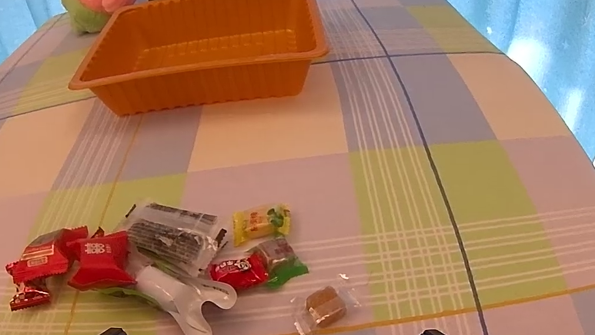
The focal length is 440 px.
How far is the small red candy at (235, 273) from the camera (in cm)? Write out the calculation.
Real size: about 3.6 cm
Endpoints: (213, 280), (265, 266)
Apparent size = sqrt((265 - 213)^2 + (280 - 266)^2) = 54 px
Depth = focal length * real size / apparent size = 440 * 3.6 / 54 = 29.3 cm
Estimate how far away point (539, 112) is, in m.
0.40
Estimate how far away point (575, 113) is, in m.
0.85
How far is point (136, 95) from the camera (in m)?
0.44
